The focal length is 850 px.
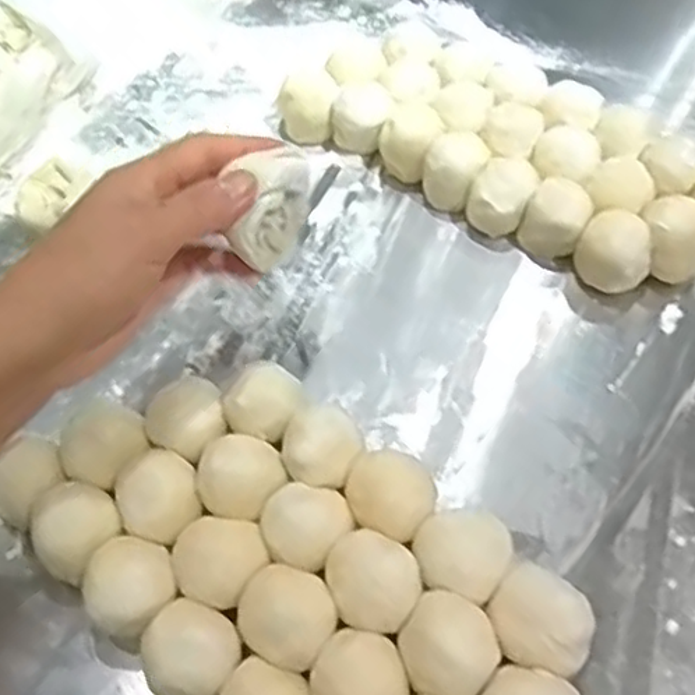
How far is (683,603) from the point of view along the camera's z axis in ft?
1.397

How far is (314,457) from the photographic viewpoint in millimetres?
422

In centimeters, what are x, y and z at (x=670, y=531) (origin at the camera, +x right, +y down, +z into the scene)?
(16.4, 9.3, 44.4)

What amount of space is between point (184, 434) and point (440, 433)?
5.47 inches

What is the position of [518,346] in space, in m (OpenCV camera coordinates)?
(0.099, -0.001, 0.496)

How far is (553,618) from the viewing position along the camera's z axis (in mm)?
381

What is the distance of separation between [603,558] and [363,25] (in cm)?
43.8

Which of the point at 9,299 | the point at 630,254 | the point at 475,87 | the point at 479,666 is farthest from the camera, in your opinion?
the point at 475,87

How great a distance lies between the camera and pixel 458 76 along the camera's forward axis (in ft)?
1.856

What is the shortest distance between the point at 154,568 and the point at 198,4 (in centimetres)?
47.2

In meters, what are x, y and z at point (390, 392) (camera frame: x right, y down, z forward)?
(0.024, 0.026, 0.486)

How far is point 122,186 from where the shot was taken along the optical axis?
14.22 inches

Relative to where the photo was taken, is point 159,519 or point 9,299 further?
point 159,519

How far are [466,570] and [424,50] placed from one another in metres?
0.358

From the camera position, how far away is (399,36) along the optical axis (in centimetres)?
59.2

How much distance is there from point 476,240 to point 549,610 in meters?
0.241

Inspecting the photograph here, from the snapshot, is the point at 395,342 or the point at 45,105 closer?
the point at 395,342

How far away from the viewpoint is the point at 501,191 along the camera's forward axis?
1.701 ft

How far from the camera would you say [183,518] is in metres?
0.421

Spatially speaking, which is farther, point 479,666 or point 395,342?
point 395,342

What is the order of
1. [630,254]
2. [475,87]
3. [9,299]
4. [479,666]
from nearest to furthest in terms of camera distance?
[9,299] < [479,666] < [630,254] < [475,87]

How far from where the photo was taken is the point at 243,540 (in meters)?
0.408

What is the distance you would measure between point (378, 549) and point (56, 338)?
0.172 meters
